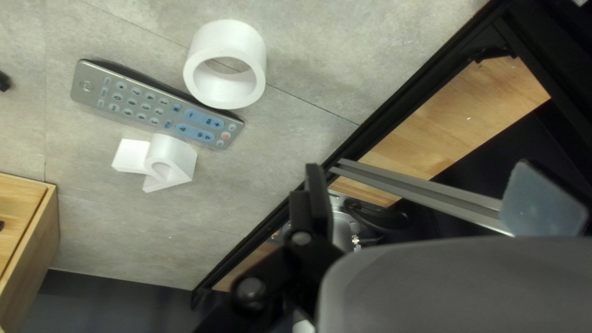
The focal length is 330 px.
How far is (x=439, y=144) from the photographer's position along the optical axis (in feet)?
1.310

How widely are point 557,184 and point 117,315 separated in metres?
0.900

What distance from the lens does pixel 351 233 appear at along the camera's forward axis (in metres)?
0.541

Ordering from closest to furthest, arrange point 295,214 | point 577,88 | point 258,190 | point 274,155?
point 295,214 < point 577,88 < point 274,155 < point 258,190

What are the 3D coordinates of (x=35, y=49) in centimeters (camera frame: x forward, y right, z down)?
(28.8, -22.4, -10.6)

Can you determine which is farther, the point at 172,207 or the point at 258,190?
the point at 172,207

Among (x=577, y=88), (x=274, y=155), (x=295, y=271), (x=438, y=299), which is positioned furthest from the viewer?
(x=274, y=155)

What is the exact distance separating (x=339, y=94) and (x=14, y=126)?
34.9 cm

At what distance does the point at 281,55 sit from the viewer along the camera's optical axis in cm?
29.8

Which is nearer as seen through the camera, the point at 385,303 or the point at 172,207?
the point at 385,303

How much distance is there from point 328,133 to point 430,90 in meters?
0.116

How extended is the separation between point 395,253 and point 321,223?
35 millimetres

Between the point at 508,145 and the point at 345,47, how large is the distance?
0.227 metres

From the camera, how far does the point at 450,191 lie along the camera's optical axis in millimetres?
256

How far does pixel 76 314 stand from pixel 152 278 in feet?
0.685

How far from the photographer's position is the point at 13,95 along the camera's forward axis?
32.6 centimetres

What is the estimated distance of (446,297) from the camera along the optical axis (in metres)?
0.072

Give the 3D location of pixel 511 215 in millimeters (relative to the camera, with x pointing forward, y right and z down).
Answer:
(150, 99, 20)

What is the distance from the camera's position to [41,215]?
0.416 meters

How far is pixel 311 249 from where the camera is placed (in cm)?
10.5

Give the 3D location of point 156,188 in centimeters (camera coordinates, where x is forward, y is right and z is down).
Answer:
(38.8, -16.0, 2.0)

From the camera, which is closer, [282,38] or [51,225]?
[282,38]

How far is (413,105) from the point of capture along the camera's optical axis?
1.063ft
